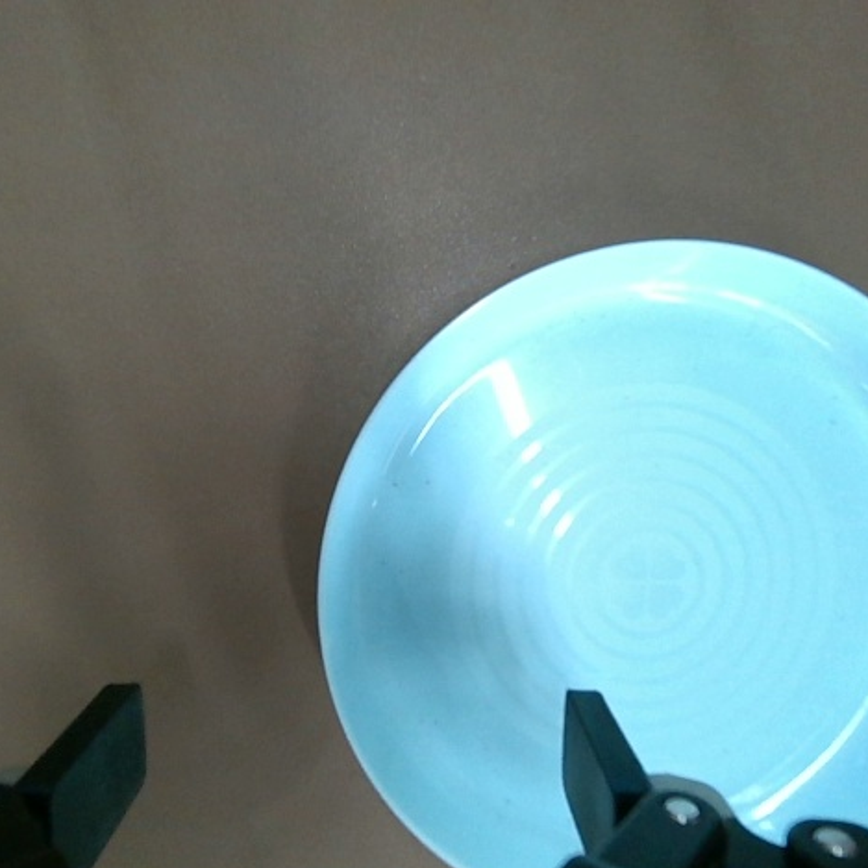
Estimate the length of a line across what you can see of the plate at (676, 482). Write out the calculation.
Real size ≈ 15.1 cm
Edge pixels: (613, 246), (688, 776)
Size in pixels = √((688 - 613)² + (776 - 246)²) = 535 px
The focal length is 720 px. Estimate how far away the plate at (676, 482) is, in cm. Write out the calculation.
Distance from the camera = focal length × real size / size in pixels = 720 × 15.1 / 535 = 20.3 cm
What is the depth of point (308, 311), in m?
0.20
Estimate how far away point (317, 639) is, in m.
0.20
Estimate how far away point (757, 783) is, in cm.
20.6
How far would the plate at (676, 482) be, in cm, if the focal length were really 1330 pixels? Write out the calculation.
Distance from the camera = focal length × real size / size in pixels = 1330 × 15.1 / 535 = 37.5 cm
